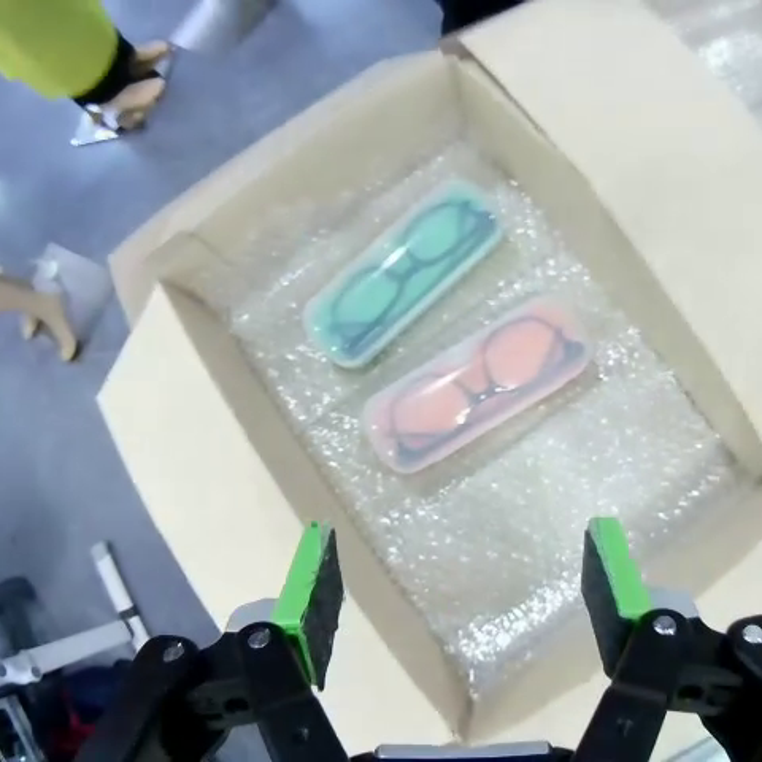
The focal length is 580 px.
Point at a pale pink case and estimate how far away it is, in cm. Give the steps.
Pixel: (486, 380)
Edges: (373, 447), (580, 323)
Span in the image = sqrt((580 - 373)^2 + (447 - 323)^2) = 241 px
Physical span ≈ 17.6 cm
Depth = focal length * physical span / span in the image = 580 * 17.6 / 241 = 42.4 cm
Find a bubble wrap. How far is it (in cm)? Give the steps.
Pixel: (619, 445)
Edges: (333, 488), (605, 294)
Span in the image = sqrt((605 - 333)^2 + (488 - 294)^2) = 334 px
Physical span ≈ 24.7 cm
Depth = focal length * physical span / span in the image = 580 * 24.7 / 334 = 42.9 cm
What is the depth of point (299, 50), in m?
1.511
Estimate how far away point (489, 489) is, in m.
0.404
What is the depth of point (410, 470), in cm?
41.2
